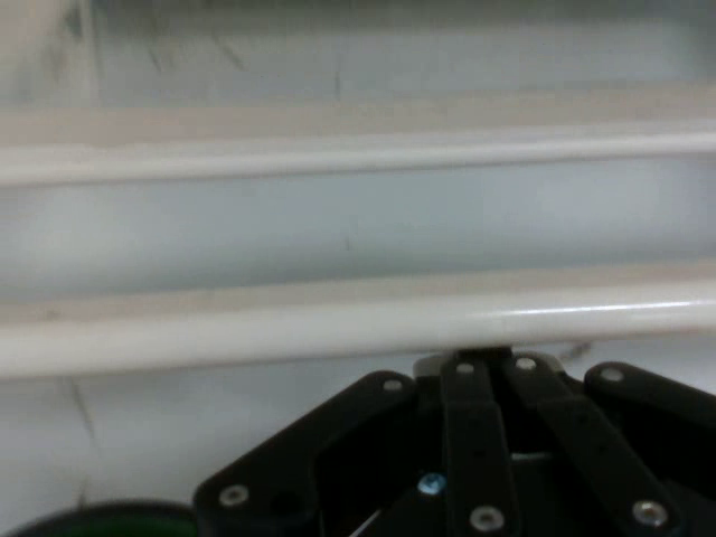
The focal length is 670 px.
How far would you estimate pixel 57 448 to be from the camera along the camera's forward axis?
0.871 feet
